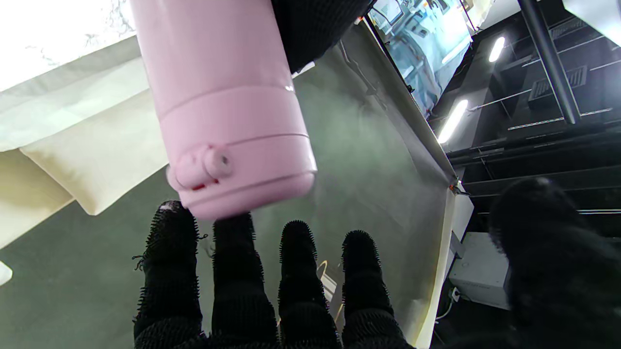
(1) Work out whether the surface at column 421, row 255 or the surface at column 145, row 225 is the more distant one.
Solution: surface at column 421, row 255
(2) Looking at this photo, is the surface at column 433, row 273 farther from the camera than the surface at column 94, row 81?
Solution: yes
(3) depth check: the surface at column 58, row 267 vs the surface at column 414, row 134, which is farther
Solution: surface at column 414, row 134
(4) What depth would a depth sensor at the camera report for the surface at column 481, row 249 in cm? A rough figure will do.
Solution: 225
